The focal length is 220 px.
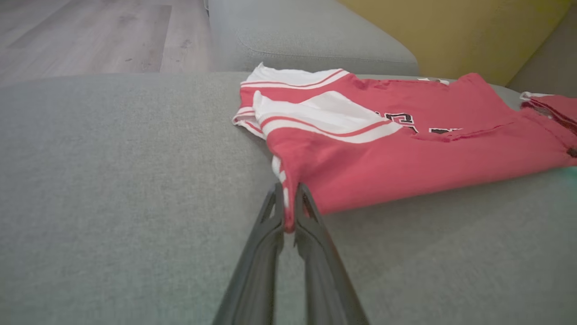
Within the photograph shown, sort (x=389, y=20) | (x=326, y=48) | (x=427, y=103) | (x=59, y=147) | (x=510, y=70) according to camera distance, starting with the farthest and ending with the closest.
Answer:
(x=389, y=20), (x=510, y=70), (x=326, y=48), (x=427, y=103), (x=59, y=147)

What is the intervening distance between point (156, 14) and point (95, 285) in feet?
6.62

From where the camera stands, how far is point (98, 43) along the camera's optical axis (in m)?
1.10

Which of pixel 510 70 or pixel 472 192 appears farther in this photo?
pixel 510 70

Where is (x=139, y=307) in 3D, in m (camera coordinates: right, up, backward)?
(-0.079, -0.072, -0.113)

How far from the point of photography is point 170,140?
0.634 ft

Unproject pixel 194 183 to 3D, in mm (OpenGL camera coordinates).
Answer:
(-71, -9, -167)

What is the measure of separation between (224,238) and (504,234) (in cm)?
23.1

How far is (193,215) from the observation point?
150mm

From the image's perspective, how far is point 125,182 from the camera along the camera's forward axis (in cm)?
16.0

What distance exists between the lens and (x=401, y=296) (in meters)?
0.14

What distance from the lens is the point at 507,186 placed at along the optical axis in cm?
22.1

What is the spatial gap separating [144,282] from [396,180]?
6.74 inches

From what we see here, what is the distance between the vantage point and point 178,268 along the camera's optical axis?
12.8 centimetres

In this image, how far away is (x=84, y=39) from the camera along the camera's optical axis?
1.11 metres

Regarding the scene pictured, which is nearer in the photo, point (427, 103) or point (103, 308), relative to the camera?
point (103, 308)

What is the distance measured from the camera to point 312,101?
24.4cm

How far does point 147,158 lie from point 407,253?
8.38 inches

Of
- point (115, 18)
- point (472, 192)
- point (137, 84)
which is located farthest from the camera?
point (115, 18)

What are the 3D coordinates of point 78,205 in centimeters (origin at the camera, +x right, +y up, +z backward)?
(-14.2, -2.3, -14.3)

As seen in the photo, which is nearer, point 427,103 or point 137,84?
point 137,84

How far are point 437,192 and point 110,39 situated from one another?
5.363ft

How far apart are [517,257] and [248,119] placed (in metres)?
0.26
